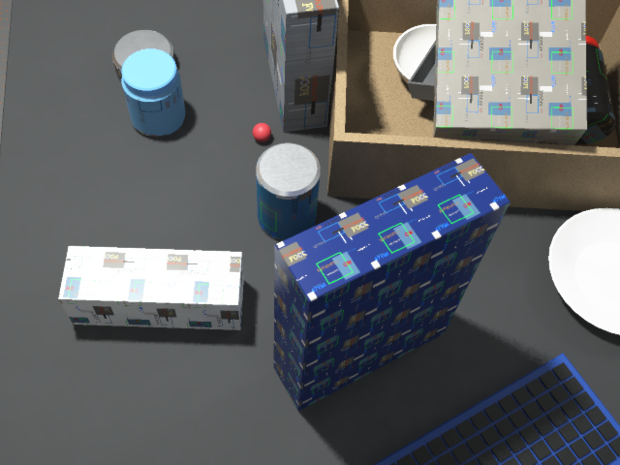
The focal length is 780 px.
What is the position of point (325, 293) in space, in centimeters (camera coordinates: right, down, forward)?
(1.2, 4.8, 61.1)

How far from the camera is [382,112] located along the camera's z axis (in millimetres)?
1068

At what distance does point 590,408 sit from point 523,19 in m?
0.44

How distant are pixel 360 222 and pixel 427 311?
19.8cm

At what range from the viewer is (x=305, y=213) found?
36.23 inches

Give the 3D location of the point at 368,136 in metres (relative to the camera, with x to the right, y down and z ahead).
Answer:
(0.068, -0.112, 0.903)

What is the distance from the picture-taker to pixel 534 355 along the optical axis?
90.7cm

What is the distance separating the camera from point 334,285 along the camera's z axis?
0.61 metres

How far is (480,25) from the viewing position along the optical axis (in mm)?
908

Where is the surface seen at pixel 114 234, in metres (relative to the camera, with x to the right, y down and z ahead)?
(-0.243, 0.003, 0.960)

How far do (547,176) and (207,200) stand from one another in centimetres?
42.0

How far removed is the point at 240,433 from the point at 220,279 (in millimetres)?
169

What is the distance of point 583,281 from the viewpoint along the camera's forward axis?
952 mm

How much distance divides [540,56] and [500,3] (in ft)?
0.26

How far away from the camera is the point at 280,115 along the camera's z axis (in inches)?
41.56

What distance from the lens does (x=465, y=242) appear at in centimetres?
68.5

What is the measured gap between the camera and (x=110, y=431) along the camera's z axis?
840 millimetres
